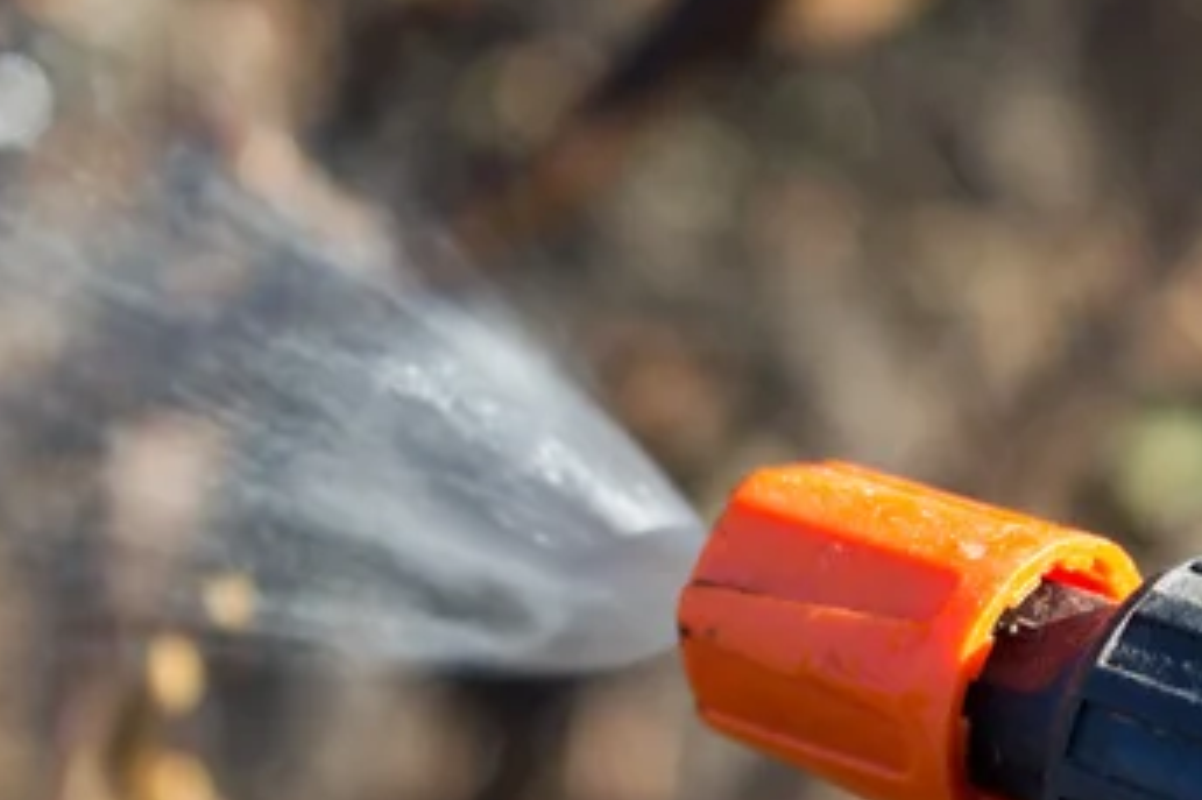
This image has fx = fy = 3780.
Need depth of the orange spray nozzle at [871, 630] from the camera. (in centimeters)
Roughly 22 cm.
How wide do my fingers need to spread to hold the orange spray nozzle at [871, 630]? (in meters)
About 0.02 m, judging by the image.
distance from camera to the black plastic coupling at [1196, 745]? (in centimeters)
21 cm or so.
